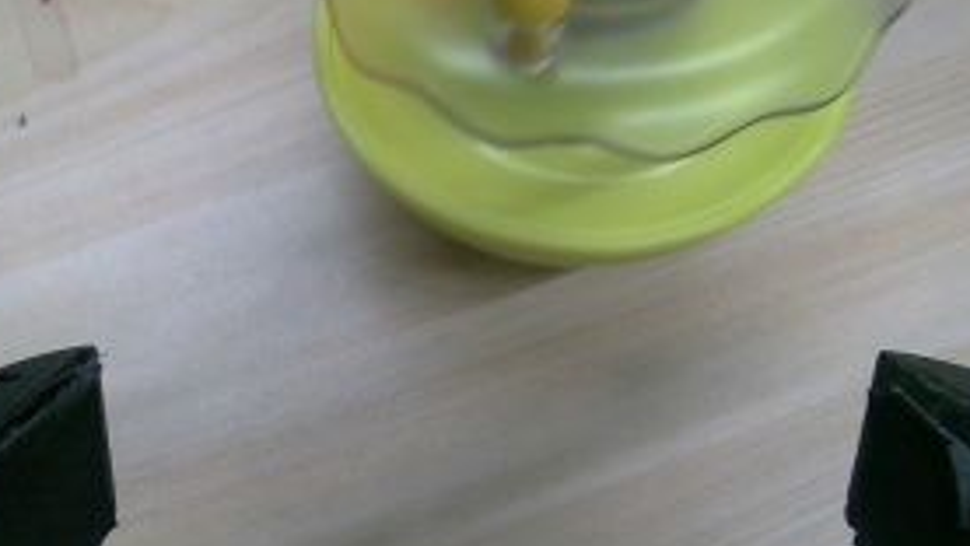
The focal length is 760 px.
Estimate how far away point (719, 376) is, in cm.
14.7
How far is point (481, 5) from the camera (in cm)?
9.4
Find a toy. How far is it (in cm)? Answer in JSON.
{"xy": [597, 75], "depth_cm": 9.4}
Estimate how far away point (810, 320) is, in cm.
14.9
